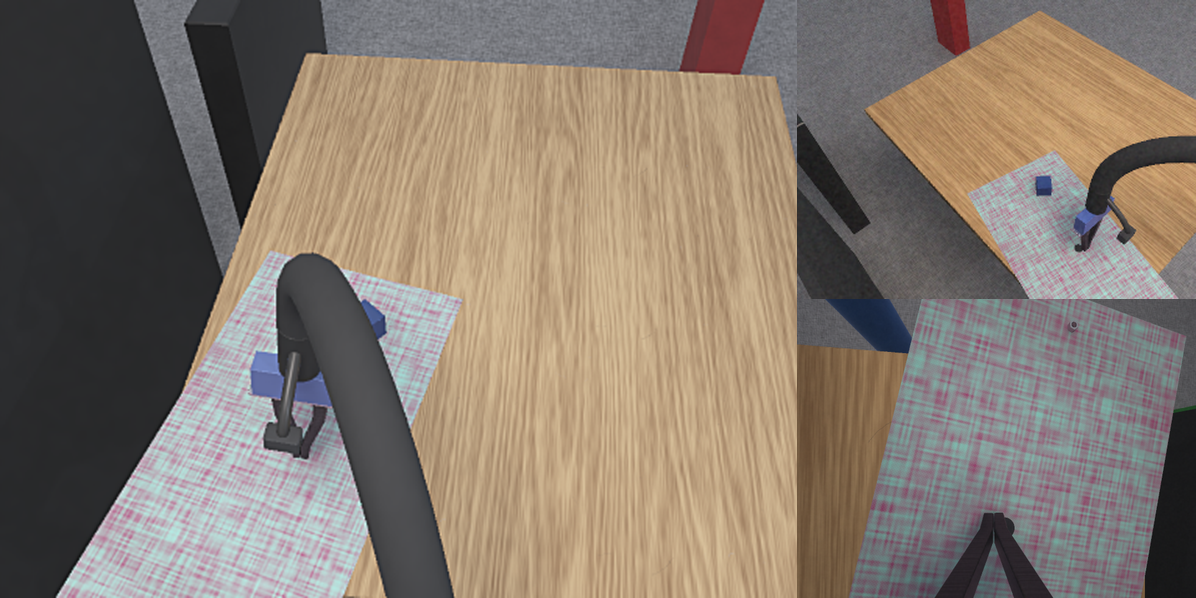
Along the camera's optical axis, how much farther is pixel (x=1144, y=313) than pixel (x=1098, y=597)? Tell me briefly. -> Pixel (x=1144, y=313) is 0.937 m farther back.
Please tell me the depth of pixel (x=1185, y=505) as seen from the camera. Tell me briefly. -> The depth is 0.396 m.
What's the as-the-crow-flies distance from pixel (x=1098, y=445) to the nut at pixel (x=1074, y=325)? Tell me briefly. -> Roughly 0.140 m.
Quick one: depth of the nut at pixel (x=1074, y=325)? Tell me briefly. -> Its depth is about 0.173 m.
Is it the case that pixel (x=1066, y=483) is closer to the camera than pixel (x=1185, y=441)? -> Yes.
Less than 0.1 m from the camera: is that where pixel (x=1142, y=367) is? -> No.
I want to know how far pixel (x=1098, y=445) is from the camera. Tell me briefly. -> The camera is 0.177 m from pixel (x=1098, y=445).
